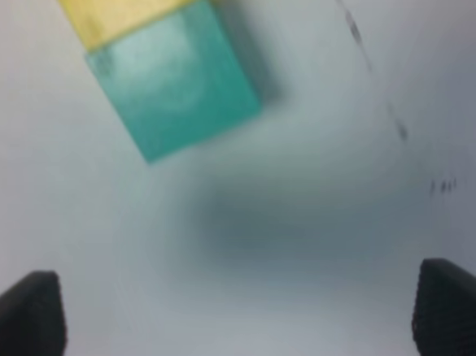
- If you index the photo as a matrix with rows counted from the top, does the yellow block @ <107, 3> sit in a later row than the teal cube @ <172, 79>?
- no
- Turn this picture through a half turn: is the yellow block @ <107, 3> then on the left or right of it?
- right
